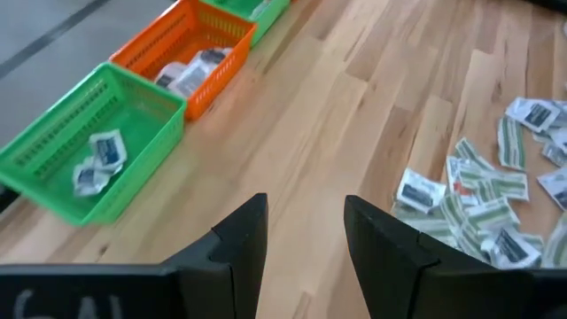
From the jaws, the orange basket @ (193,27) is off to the left as seen in the photo.
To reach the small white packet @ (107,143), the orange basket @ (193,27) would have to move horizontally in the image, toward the left.
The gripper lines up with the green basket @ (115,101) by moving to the left.
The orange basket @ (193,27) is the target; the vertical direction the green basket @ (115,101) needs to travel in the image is up.
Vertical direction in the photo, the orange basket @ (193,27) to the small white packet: down.
